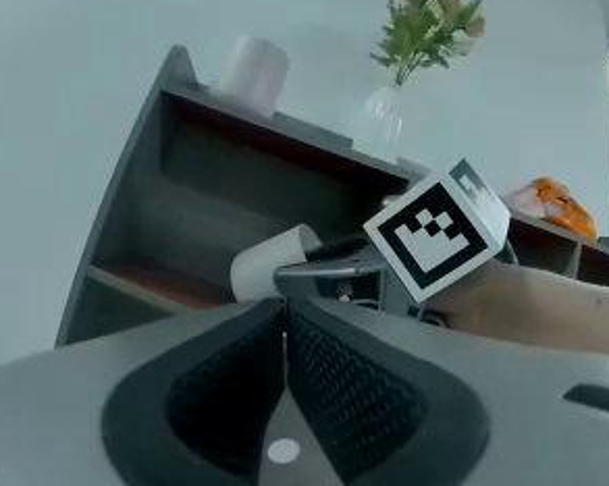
| depth reading for the spot at pixel (462, 88) | 49.7 centimetres |
| the spot at pixel (131, 30) observed depth | 39.9 centimetres |
| distance the spot at pixel (454, 260) to the spot at pixel (551, 40) | 76.1 centimetres |
